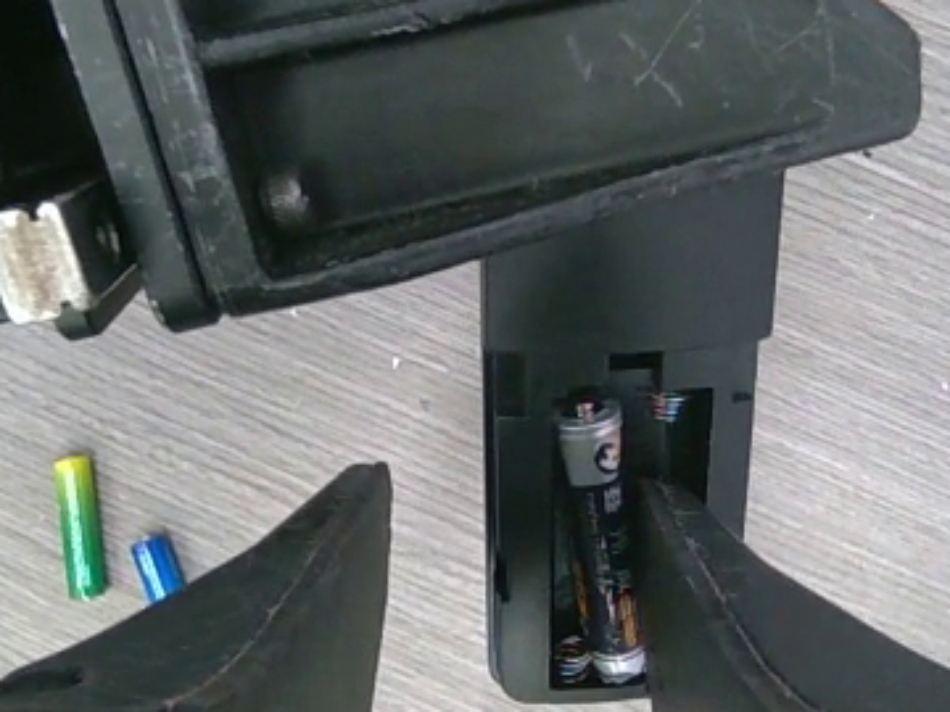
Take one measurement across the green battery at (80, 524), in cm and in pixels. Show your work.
True size: about 4.3 cm
Edge pixels: (72, 458), (90, 599)
Size in the image = sqrt((90 - 72)^2 + (599 - 458)^2) = 142 px
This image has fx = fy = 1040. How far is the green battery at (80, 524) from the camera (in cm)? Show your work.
Depth = focal length * true size / size in the image = 1040 * 4.3 / 142 = 31.5 cm
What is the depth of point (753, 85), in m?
0.113
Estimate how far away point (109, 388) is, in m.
0.314
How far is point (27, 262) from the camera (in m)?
0.082
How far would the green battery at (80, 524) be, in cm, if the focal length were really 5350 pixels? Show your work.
Depth = focal length * true size / size in the image = 5350 * 4.3 / 142 = 162.0 cm
